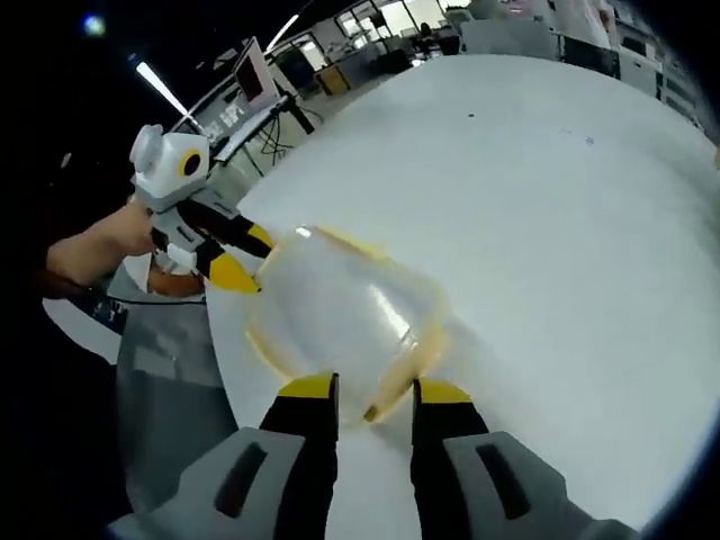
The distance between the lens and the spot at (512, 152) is 25.2 cm.
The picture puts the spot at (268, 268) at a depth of 21.9 cm.
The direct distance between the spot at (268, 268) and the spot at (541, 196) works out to 30.2 cm.
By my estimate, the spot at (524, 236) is 19.5 cm from the camera.
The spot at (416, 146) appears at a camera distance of 34.8 cm.
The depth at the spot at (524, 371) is 14.3 cm.
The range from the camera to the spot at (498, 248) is 20.3 cm.
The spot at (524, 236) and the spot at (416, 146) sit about 24.2 cm from each other.
